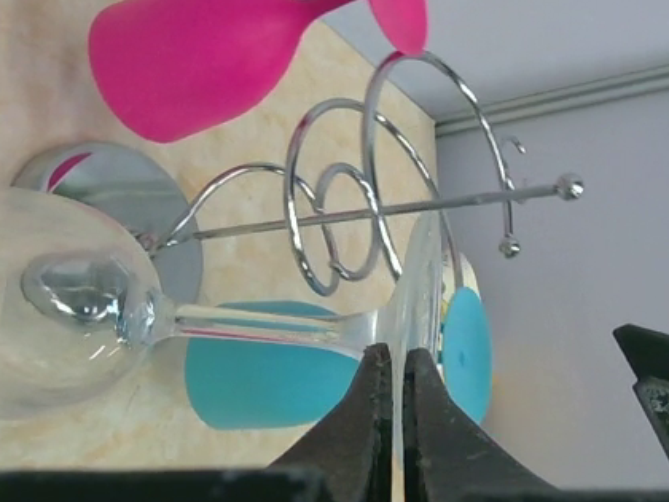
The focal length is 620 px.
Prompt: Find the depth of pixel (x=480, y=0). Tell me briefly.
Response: Depth: 0.734 meters.

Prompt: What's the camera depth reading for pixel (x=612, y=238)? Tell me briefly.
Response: 0.897 meters, roughly.

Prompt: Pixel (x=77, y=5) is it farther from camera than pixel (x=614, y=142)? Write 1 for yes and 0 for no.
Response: 0

